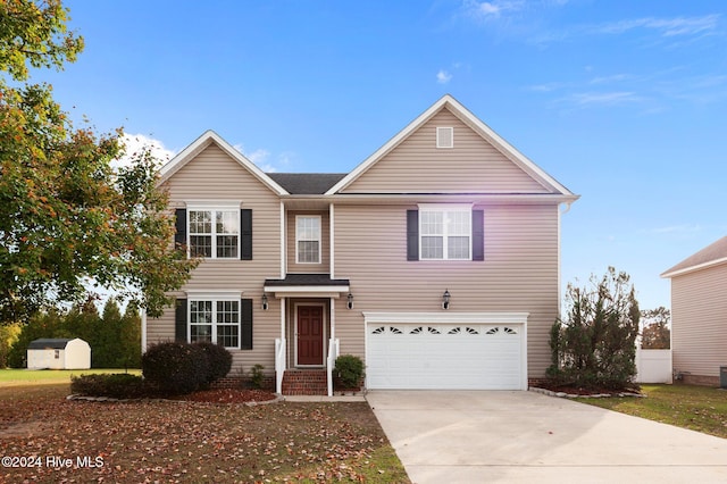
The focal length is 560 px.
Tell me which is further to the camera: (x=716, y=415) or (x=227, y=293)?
(x=227, y=293)

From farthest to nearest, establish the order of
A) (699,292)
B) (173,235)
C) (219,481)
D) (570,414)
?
(699,292) > (173,235) > (570,414) > (219,481)

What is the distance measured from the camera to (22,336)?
3609 cm

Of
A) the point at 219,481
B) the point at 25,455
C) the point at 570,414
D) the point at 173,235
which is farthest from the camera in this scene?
the point at 173,235

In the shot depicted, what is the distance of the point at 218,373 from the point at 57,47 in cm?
919

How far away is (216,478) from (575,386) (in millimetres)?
12428

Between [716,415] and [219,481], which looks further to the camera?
[716,415]

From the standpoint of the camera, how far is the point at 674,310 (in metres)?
25.7

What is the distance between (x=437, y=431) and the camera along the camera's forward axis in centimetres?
1041

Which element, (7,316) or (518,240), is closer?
(7,316)

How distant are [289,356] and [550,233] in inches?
362

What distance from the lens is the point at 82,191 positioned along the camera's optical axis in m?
11.9

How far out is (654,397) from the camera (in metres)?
16.5

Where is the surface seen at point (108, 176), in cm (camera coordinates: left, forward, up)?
(621, 1362, 159)

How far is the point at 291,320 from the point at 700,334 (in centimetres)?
1697

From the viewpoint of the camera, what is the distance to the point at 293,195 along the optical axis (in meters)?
17.3

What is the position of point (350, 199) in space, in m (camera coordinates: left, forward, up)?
(0.41, 17.52, 1.33)

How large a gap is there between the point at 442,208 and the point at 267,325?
6.58 m

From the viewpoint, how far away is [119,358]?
1332 inches

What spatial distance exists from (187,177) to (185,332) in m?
4.78

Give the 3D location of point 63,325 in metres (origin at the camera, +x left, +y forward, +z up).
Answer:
(19.25, 35.81, -5.35)

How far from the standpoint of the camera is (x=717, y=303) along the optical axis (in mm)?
21953

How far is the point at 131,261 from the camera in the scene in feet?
38.5
